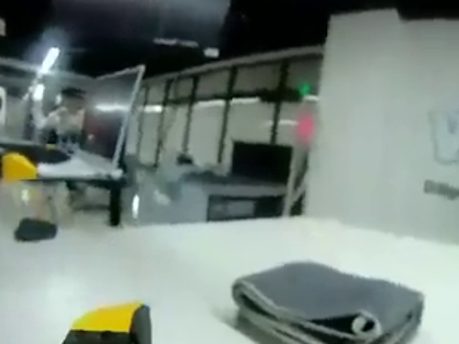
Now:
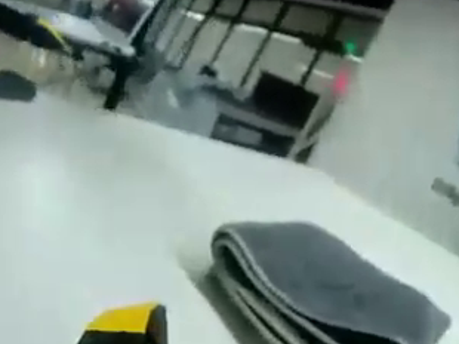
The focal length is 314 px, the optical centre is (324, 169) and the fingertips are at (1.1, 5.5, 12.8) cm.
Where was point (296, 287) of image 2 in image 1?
[295, 302]
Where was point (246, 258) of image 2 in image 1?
[257, 296]
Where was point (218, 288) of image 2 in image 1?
[247, 323]
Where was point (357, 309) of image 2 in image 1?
[340, 302]
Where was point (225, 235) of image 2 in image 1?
[238, 285]
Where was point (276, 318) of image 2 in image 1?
[288, 327]
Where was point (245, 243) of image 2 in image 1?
[253, 286]
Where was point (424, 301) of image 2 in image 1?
[388, 284]
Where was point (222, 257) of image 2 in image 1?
[243, 302]
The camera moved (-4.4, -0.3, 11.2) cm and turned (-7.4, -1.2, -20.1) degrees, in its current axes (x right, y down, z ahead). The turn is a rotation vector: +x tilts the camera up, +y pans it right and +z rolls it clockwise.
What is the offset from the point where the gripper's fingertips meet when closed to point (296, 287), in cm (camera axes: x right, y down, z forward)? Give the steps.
Same point in image 1: (295, 302)
Lens distortion: too large to triangulate
Estimated depth ≈ 22.5 cm
Right of the camera ≈ -2.2 cm
Down from the camera ≈ 8.9 cm
Offset = (right, down, depth) - fingertips = (-2.2, 8.9, 22.5) - (1.1, 5.5, 12.8) = (-3.3, 3.4, 9.7) cm
Between the fingers? no
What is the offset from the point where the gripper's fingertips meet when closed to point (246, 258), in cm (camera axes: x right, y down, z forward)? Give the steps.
Same point in image 1: (257, 296)
Lens distortion: too large to triangulate
Estimated depth ≈ 22.8 cm
Right of the camera ≈ -6.0 cm
Down from the camera ≈ 6.8 cm
Offset = (right, down, depth) - fingertips = (-6.0, 6.8, 22.8) - (1.1, 5.5, 12.8) = (-7.1, 1.3, 10.0) cm
Between the fingers? no
